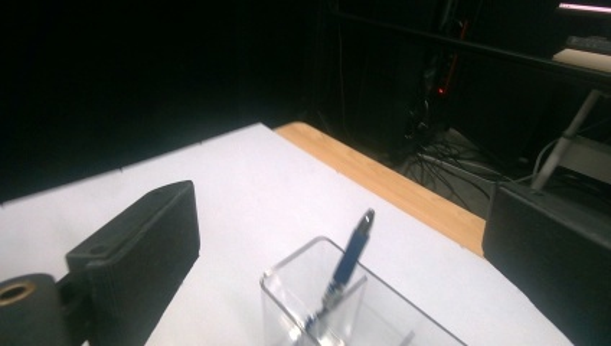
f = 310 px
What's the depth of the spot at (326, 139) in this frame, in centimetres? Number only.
61.2
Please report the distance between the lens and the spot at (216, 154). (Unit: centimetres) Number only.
50.0
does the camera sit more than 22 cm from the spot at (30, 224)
Yes.
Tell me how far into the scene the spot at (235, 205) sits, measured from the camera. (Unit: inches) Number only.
16.1
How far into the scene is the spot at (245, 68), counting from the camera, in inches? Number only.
48.2
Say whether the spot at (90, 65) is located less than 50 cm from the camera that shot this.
No.
